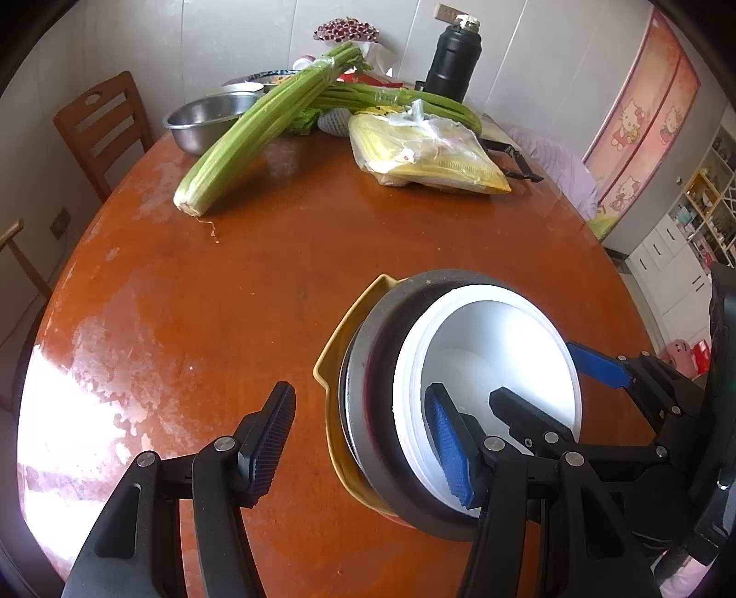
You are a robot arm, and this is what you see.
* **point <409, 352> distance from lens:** 0.108 meters
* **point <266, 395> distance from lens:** 0.177 meters
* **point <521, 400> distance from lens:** 0.125 meters
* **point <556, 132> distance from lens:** 0.938 meters
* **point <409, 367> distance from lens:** 0.105 meters
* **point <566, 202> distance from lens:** 0.462 meters
